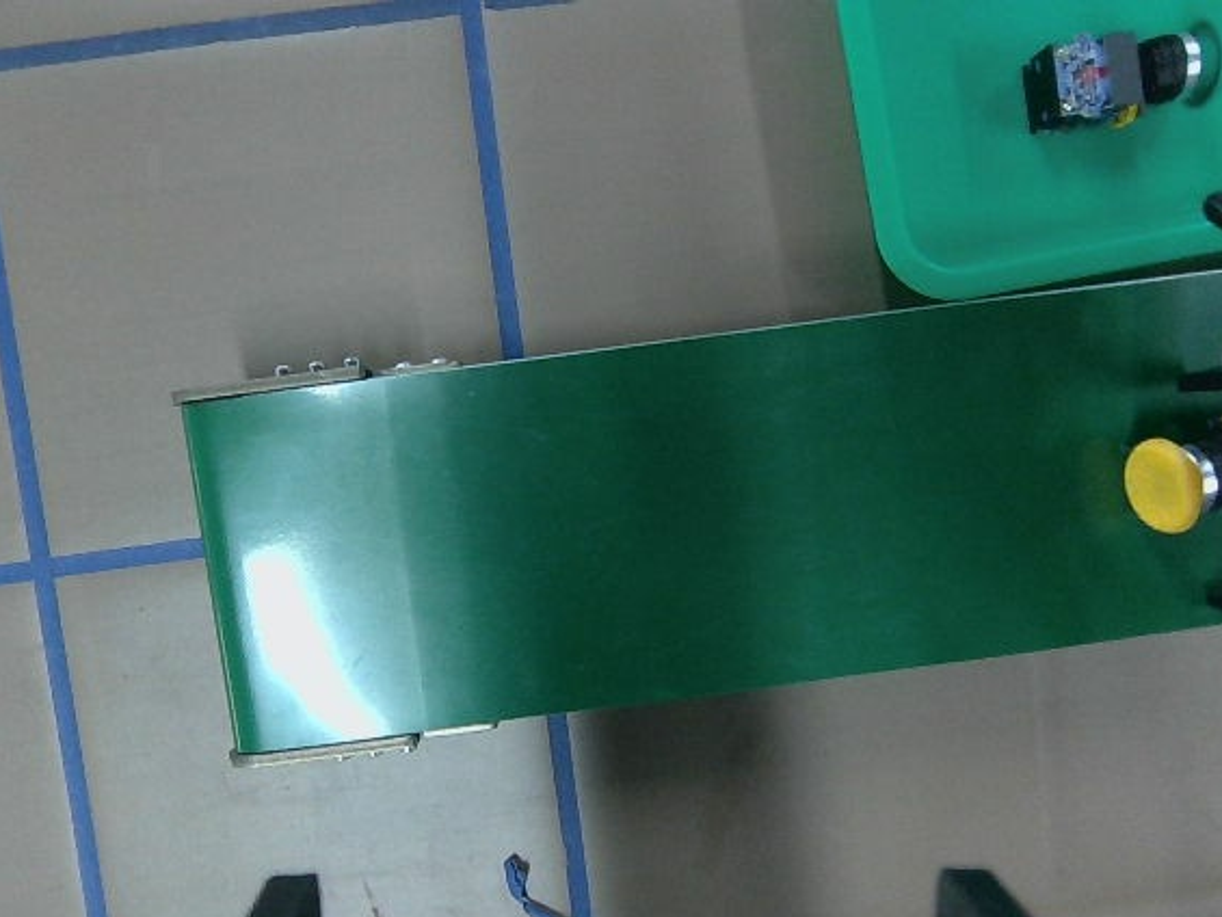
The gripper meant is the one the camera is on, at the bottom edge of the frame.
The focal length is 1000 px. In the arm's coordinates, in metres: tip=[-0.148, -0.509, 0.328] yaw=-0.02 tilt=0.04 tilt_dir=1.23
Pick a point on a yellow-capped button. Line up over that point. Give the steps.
Yellow-capped button: at (1166, 492)
Spot straight below the gripper: (578, 618)
Error right in the image ≈ 0.231 m
Error up in the image ≈ 0.051 m
Image right, in the arm's axes = (cos(yaw), sin(yaw)) = (cos(-0.02), sin(-0.02)) = (1.000, -0.020)
Image up, in the arm's axes = (-sin(yaw), cos(yaw)) = (0.020, 1.000)
Move = error right * image right + error up * image up = 0.231 * (1.000, -0.020) + 0.051 * (0.020, 1.000) = (0.232, 0.046) m
Goal = tip + move = (-0.148, -0.509) + (0.232, 0.046) = (0.084, -0.463) m
Length of the move = sqrt(0.232^2 + 0.046^2) = 0.237 m
Lined up to begin with (within 0.02 m)? 0.237 >= 0.02, so no
